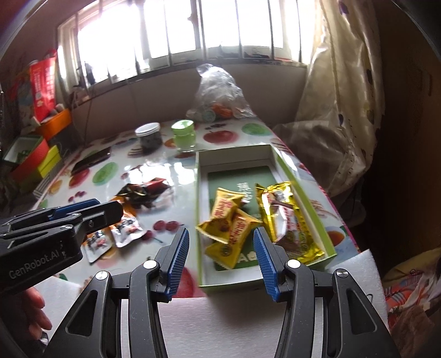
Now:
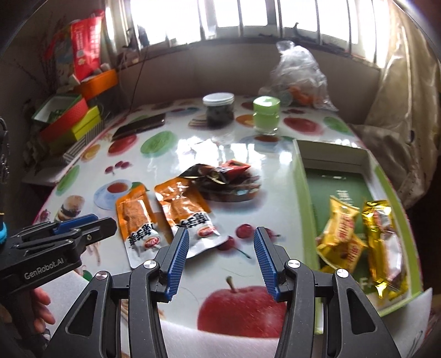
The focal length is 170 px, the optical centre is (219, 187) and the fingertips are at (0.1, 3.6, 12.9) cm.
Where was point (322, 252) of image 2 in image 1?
[201, 228]
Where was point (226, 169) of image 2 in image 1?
[147, 184]
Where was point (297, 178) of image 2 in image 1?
[197, 181]
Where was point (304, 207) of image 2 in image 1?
[197, 201]
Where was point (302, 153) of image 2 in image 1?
[202, 161]
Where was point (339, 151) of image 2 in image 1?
[241, 151]
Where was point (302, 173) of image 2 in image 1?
[196, 176]
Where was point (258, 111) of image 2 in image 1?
[176, 134]
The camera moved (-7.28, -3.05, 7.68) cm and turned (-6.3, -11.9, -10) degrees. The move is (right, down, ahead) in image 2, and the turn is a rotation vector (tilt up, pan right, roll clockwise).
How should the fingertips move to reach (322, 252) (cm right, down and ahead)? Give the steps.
Same point in image 1: (201, 228)
Lens distortion: too large to triangulate
Depth ≈ 11.7 cm
Right of the camera ≈ 8.7 cm
Down from the camera ≈ 5.5 cm
From the fingertips = (right, down, depth) − fingertips = (8.7, 5.5, 11.7) − (0.1, 3.6, 12.9) = (8.6, 1.9, -1.2) cm
Between the fingers? no
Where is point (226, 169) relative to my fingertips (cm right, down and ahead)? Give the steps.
Same point in image 1: (147, 184)
Lens distortion: too large to triangulate
Depth ≈ 22.9 cm
Right of the camera = (x − centre x) × depth / focal length = (226 − 219) × 22.9 / 170 = 0.9 cm
Down from the camera = (y − centre y) × depth / focal length = (169 − 187) × 22.9 / 170 = -2.4 cm
From the fingertips = (right, down, depth) − fingertips = (0.9, -2.4, 22.9) − (0.1, 3.6, 12.9) = (0.8, -6.0, 10.0) cm
Between the fingers? no
